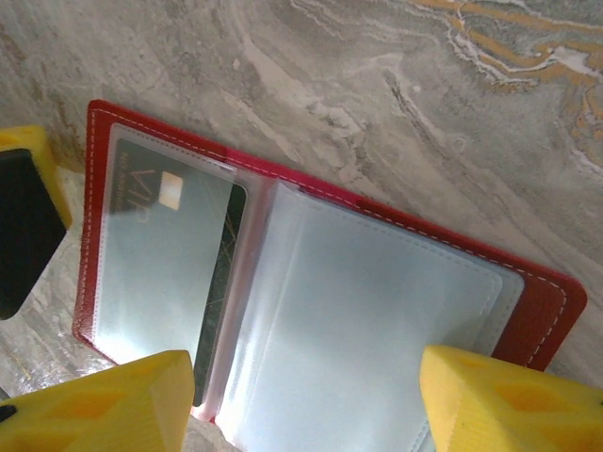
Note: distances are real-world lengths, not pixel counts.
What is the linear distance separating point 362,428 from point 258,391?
38 millimetres

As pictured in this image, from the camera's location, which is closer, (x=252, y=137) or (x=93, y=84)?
(x=252, y=137)

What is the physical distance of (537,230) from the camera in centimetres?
8.7

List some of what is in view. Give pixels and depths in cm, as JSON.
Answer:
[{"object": "open red wallet", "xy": [529, 311], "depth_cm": 8.9}, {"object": "grey card", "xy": [164, 254], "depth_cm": 13.3}]

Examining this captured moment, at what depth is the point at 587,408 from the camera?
0.061 meters

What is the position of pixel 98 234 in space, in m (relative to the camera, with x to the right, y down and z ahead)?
(-0.083, 0.003, 0.148)

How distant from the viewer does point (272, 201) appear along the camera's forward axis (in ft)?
0.367

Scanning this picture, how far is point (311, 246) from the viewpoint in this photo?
4.25 inches

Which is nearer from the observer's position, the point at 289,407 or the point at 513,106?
the point at 513,106

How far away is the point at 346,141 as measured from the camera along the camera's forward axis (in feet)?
0.332

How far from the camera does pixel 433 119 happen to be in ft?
0.299

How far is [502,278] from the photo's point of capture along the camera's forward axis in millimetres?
88

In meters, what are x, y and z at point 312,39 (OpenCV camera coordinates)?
(0.003, -0.051, 0.099)

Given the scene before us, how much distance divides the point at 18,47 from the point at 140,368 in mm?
145

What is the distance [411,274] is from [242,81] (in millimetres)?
74

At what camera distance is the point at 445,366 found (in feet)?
0.261

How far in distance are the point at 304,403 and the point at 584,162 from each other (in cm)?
10.3

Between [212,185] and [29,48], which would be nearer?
[212,185]
